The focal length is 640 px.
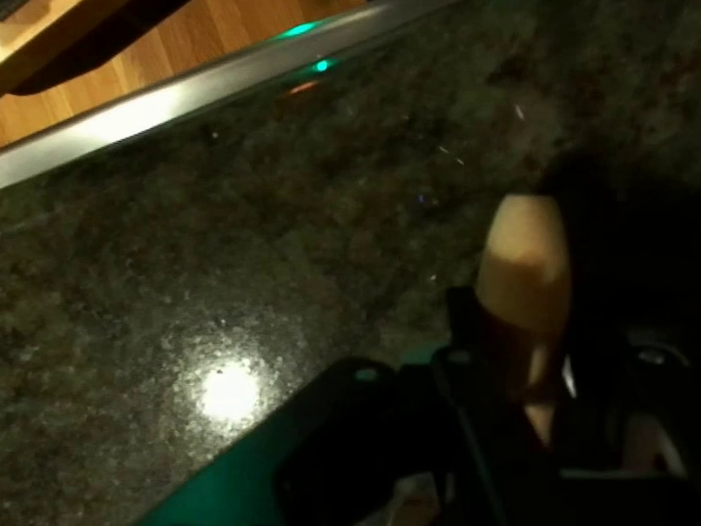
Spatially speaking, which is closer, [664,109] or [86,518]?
[664,109]

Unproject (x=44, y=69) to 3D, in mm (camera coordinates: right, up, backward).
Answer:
(-196, 125, -429)

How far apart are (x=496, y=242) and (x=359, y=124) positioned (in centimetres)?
6.2

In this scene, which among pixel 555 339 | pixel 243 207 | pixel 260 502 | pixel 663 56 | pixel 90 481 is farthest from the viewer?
pixel 90 481

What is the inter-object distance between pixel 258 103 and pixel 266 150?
0.015m

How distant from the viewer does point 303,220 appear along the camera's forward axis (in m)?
0.199

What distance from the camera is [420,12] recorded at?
0.654 ft

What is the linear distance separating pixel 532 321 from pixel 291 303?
82 mm

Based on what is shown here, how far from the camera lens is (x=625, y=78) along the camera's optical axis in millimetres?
177

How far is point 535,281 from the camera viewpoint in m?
0.148

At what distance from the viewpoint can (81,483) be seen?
0.732 ft

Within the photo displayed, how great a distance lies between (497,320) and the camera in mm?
151

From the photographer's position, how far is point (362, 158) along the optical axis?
0.635 ft

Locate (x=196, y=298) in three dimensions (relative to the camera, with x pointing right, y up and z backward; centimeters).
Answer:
(-4.9, -1.1, -20.8)

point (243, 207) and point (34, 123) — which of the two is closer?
point (243, 207)

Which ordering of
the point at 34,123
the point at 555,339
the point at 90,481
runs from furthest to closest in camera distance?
the point at 34,123 > the point at 90,481 > the point at 555,339

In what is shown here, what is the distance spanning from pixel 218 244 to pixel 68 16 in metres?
0.255

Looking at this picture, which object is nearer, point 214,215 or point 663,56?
point 663,56

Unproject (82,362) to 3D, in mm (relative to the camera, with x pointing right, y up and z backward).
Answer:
(-88, -33, -218)

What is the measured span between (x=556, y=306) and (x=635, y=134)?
0.064 metres

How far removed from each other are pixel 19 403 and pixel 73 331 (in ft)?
0.108

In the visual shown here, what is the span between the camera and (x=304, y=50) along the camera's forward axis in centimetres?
22.5

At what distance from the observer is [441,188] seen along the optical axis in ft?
0.623
